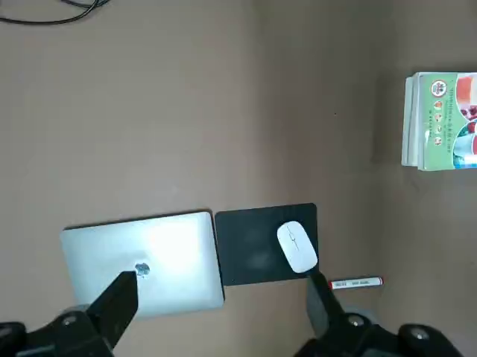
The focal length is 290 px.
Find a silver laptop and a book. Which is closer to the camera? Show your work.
Silver laptop: pixel (169, 251), depth ≈ 58.8 cm
Book: pixel (440, 141), depth ≈ 53.5 cm
Depths: 53.5 < 58.8
Answer: book
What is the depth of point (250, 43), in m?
0.539
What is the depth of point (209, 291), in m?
0.607
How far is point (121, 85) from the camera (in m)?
0.543
